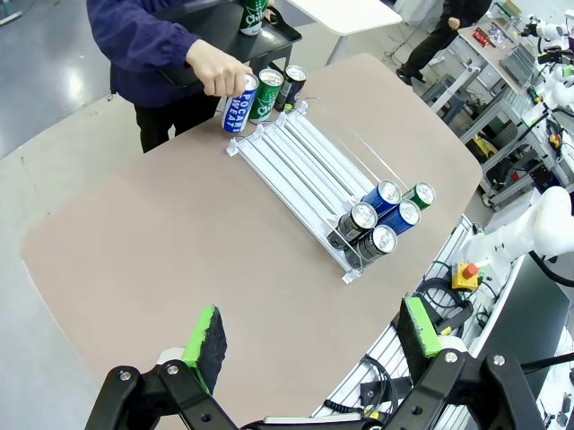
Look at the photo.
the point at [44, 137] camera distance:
1424 mm
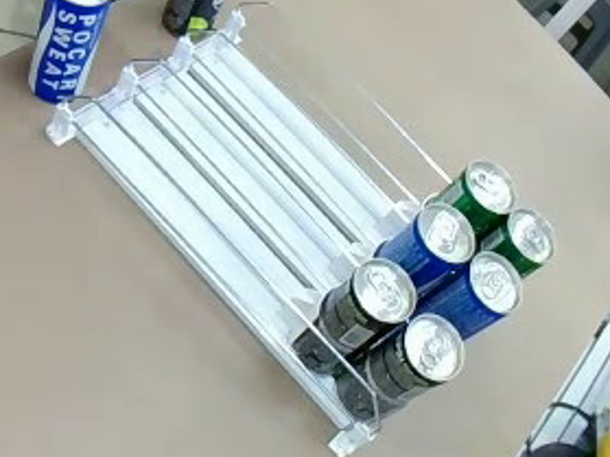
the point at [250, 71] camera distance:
791 mm
